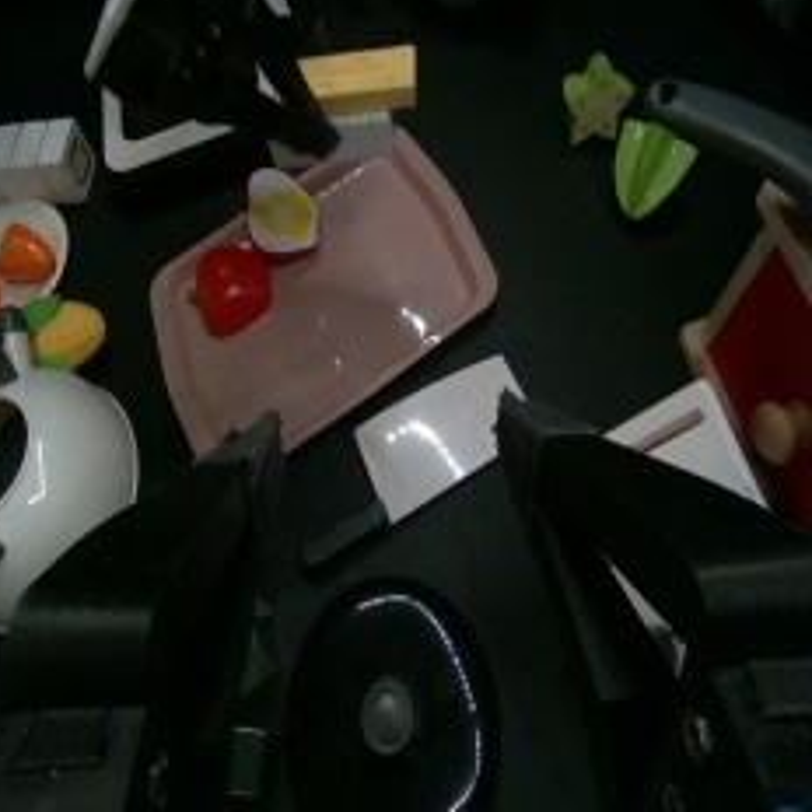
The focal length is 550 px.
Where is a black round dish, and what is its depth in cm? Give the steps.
Location: (390, 705)
Edges: (292, 696), (495, 696)
Apparent span = 495 - 292 = 203 px
Real span: about 10.6 cm
Distance from the camera = focal length * real span / apparent span = 550 * 10.6 / 203 = 28.7 cm
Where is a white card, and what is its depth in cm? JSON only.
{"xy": [460, 449], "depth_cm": 34.0}
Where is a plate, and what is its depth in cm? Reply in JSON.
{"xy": [355, 285], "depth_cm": 39.2}
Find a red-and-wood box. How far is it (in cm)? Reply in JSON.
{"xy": [775, 355], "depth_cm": 28.5}
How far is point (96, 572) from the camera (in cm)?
7.7
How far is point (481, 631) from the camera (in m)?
0.300
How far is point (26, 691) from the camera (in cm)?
6.9
